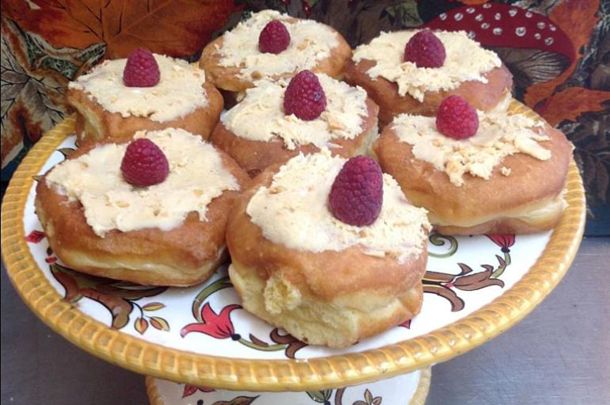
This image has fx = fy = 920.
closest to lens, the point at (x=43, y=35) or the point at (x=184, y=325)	The point at (x=184, y=325).
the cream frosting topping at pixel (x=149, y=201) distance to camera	403 millimetres.
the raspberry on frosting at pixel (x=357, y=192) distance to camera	374 millimetres.
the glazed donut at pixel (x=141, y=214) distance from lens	395 millimetres.
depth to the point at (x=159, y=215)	396 millimetres.
